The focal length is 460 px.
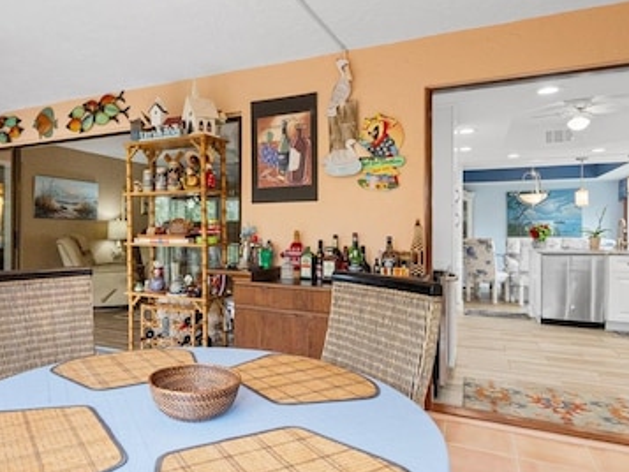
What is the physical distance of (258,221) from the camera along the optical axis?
349 centimetres

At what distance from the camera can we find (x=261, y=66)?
3.44 meters

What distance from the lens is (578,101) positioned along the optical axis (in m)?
4.53

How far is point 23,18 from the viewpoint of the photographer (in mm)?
2423

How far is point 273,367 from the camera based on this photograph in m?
1.47

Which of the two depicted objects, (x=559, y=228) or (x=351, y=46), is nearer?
(x=351, y=46)

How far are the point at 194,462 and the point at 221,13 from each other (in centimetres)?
241

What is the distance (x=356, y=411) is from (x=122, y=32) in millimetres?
2631

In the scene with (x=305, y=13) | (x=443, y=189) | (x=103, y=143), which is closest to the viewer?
(x=305, y=13)

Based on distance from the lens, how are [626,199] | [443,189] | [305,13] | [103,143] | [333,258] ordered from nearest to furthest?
[305,13], [333,258], [443,189], [103,143], [626,199]

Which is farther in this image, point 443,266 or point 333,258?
point 443,266

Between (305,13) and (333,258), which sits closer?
(305,13)

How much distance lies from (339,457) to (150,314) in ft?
10.4

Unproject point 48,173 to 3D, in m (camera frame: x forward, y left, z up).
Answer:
(5.59, 3.53, 0.83)

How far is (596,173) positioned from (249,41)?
326 inches

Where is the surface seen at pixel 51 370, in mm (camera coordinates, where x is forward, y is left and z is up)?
(1315, 812, -416)

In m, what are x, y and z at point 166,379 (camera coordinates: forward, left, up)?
(1.17, 0.40, -0.38)

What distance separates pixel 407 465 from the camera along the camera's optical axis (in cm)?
90

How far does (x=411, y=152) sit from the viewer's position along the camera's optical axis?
122 inches

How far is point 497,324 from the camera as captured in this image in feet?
19.8

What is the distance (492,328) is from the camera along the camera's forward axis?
19.1ft

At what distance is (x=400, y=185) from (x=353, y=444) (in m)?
2.34

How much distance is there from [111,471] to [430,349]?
100 cm
